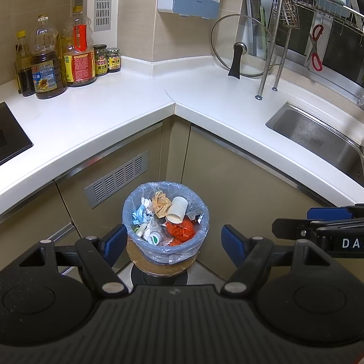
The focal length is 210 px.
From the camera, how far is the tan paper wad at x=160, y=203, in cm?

60.7

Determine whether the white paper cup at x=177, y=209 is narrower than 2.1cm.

nope

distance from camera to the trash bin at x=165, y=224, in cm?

57.2

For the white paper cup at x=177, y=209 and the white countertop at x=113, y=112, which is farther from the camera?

white paper cup

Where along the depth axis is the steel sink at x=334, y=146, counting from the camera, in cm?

63.0

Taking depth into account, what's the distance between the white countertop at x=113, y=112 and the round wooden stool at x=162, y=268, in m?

0.491

